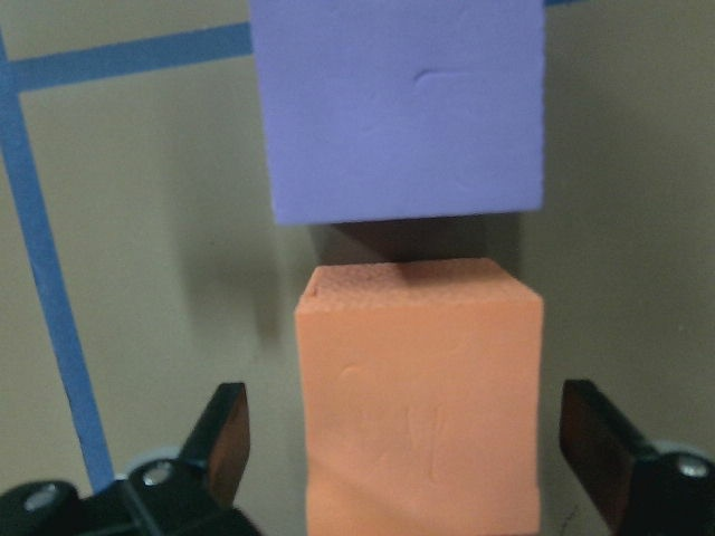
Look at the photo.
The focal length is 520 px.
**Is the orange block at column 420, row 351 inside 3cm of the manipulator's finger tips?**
No

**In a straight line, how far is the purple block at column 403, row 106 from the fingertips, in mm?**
87mm

